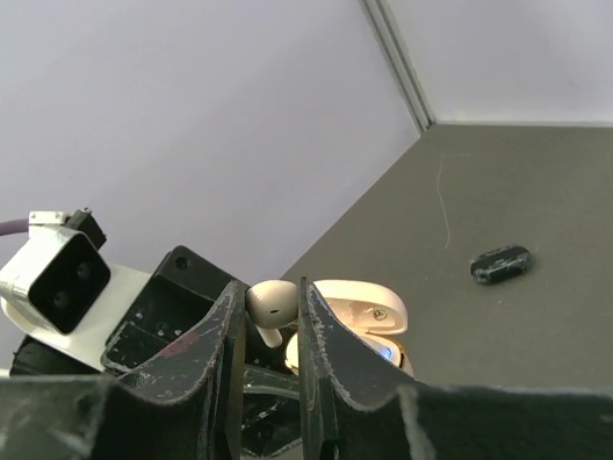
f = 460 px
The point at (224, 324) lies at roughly 0.104 m from the camera.
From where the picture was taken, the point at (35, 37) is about 0.555 m away.
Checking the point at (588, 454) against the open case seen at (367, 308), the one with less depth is the point at (588, 454).
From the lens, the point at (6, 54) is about 0.542 m away.
